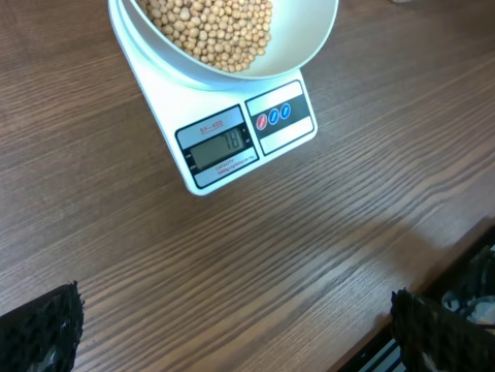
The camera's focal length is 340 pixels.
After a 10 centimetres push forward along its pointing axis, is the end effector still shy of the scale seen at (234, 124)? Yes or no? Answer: Yes
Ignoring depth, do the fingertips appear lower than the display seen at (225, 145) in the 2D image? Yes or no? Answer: Yes.
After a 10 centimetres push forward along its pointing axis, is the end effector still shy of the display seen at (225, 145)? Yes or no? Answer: Yes
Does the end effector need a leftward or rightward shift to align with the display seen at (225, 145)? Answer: Should be left.
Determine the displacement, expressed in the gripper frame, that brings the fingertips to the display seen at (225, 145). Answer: It's 1.8 centimetres left, 2.7 centimetres down and 21.6 centimetres forward.
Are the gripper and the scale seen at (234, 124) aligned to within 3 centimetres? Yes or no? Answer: Yes
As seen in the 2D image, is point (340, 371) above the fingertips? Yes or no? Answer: No.
